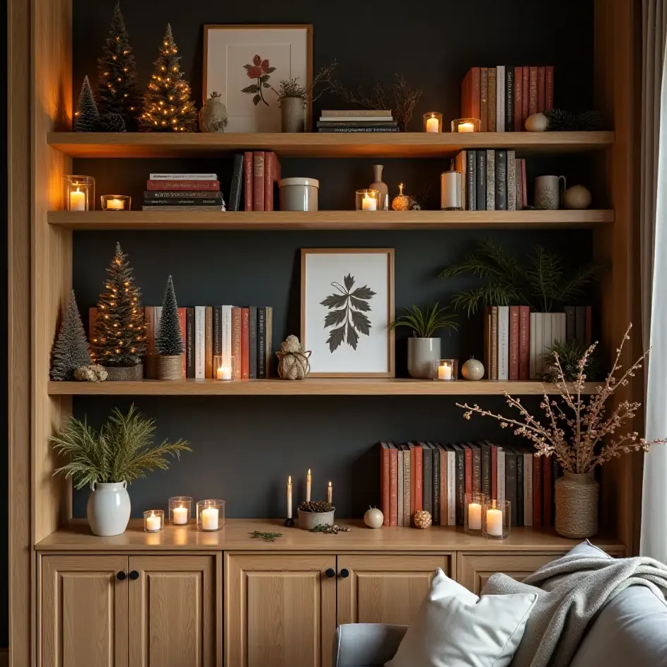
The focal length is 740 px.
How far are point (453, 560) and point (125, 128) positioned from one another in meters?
2.12

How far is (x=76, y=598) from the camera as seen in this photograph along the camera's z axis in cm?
278

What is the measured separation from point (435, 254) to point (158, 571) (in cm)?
169

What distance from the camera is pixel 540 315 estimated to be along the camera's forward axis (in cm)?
298

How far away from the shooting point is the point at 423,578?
2749mm

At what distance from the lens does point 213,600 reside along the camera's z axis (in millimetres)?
2781

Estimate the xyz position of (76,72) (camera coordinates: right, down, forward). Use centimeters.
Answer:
(-109, -111, 316)

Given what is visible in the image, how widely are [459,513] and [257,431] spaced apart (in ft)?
3.00

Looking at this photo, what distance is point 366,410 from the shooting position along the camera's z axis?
3.16 m

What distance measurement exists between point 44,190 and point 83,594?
1552 millimetres

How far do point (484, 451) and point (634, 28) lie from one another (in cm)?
169

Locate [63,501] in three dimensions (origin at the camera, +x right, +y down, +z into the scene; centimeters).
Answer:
(-112, 70, 307)

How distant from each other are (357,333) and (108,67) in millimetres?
1461

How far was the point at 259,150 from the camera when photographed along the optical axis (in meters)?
2.97

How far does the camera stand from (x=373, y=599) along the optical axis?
109 inches

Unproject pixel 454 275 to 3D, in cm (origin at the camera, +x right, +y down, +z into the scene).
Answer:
(51, -25, 314)

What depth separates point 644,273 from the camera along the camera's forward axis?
2.63 m

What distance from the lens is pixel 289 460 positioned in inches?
124
